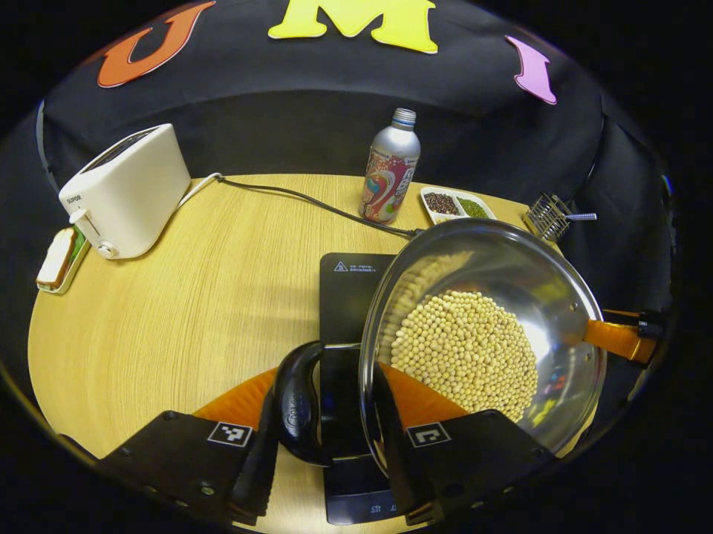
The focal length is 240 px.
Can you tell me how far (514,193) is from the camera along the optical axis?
0.59m

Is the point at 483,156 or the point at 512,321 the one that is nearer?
the point at 512,321

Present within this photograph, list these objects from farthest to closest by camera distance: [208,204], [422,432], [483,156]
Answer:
[483,156]
[208,204]
[422,432]

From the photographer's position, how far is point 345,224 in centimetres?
31.3

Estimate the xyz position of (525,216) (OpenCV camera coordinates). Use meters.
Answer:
(0.361, -0.121, 0.402)

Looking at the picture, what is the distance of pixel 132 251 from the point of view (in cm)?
20.9

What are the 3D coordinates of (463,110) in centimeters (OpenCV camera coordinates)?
(24.8, -39.3, 38.0)

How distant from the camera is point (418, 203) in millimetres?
362

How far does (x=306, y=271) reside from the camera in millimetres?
260

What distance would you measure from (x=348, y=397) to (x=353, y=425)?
25mm

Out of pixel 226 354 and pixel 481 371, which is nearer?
pixel 481 371

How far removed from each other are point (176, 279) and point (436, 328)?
0.940 feet

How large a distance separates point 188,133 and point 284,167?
24.3 cm

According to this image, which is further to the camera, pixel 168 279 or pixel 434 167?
pixel 434 167

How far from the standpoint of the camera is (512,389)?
153 millimetres

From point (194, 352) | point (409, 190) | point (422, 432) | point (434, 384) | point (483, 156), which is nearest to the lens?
point (422, 432)

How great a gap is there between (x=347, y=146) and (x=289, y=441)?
527mm

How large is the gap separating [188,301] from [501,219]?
0.51m

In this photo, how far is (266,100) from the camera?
1.056 feet

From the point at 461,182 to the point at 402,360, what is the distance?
566mm

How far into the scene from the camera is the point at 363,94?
1.135ft

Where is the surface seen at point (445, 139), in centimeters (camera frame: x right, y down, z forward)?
(20.9, -32.9, 44.5)

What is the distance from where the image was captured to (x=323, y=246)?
0.934ft
